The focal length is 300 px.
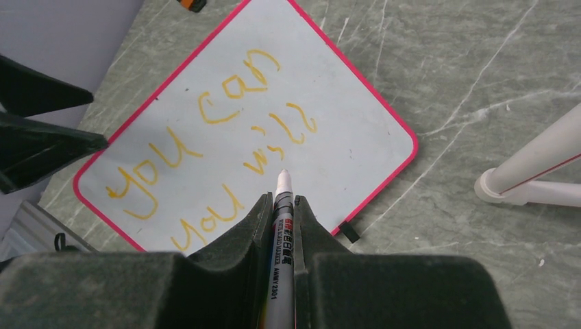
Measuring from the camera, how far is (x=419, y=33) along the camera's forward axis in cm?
44.0

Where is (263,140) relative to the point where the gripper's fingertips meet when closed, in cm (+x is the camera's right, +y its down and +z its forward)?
(-3.4, -4.7, 21.4)

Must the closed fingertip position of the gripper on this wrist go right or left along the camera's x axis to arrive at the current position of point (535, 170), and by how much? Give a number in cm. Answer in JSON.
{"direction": "right", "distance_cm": 17.9}

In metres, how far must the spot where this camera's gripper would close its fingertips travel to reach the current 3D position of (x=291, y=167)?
0.221

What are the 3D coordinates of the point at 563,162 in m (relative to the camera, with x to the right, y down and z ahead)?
(0.166, -0.001, 0.182)

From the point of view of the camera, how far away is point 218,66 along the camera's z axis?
349 mm

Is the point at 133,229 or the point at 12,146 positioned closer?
the point at 12,146

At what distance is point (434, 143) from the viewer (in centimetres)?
39.4

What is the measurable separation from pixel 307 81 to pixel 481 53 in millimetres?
249

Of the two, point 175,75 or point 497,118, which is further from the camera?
point 497,118

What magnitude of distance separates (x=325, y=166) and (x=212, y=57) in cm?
18.7

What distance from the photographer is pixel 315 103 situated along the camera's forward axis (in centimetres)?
36.1

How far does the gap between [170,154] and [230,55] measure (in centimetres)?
13.9

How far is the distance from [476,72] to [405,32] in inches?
4.69

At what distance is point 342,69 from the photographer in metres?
0.358

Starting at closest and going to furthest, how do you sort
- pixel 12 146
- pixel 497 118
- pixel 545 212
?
pixel 12 146 → pixel 545 212 → pixel 497 118

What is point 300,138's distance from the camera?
0.366 metres

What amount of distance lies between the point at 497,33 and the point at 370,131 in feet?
0.762

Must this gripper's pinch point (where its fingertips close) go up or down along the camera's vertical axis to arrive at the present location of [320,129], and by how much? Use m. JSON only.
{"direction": "up", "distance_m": 0.060}

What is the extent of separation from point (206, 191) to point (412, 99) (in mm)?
307

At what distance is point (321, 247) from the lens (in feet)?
0.271

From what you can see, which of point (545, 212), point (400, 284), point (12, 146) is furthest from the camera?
point (545, 212)

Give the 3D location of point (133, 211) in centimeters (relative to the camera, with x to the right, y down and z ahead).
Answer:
(-19.9, 5.9, 36.3)

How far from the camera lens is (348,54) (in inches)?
18.55

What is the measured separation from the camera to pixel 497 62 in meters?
0.393

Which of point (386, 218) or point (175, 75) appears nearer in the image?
point (175, 75)

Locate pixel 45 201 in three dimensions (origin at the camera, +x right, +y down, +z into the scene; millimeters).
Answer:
(-536, 83, 630)
